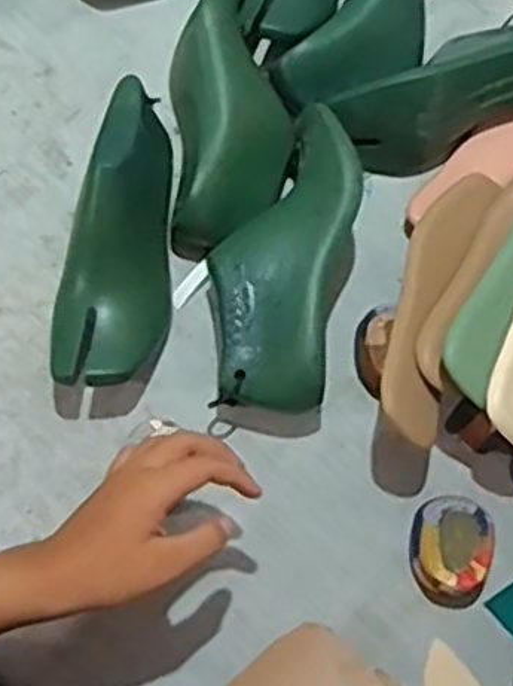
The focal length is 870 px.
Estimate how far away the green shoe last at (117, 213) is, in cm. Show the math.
Opposite edges: (137, 78), (86, 387)
Physical size ≈ 22.7 cm
Size in pixels = √((137 - 86)² + (387 - 78)²) = 313 px
Distance from the camera = focal length · physical size / size in pixels = 870 · 22.7 / 313 = 63.1 cm
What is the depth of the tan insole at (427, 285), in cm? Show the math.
Opposite edges: (469, 175), (400, 438)
Physical size ≈ 19.2 cm
Size in pixels = √((469 - 400)² + (438 - 175)²) = 272 px
Distance from the camera = focal length · physical size / size in pixels = 870 · 19.2 / 272 = 61.4 cm
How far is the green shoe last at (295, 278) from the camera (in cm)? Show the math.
Opposite edges: (313, 105), (267, 412)
Physical size ≈ 22.7 cm
Size in pixels = √((313 - 267)² + (412 - 105)²) = 310 px
Distance from the camera = focal length · physical size / size in pixels = 870 · 22.7 / 310 = 63.7 cm
